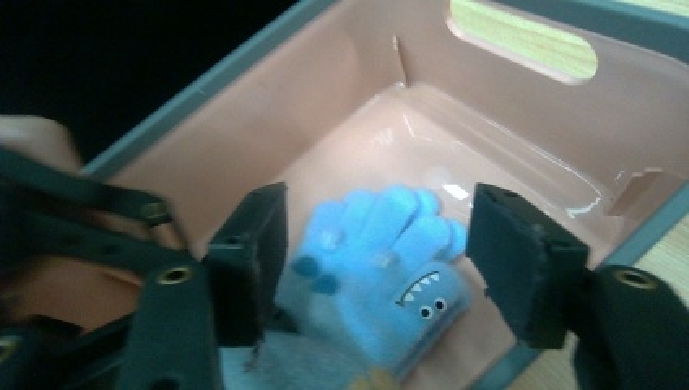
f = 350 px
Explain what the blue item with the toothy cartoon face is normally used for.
It is a glove, normally worn to keep a hand warm.
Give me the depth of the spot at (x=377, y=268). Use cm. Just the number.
16.9
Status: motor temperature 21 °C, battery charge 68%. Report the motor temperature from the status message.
21 °C
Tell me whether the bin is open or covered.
The bin is open at the top, with no lid on it.
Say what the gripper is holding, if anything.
Nothing that can be seen
